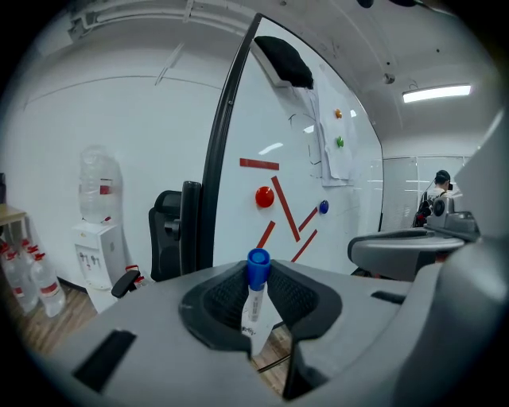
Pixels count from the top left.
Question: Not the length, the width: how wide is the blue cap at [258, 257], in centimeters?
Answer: 2.0 centimeters

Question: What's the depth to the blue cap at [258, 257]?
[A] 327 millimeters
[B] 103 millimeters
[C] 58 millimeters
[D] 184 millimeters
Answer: B

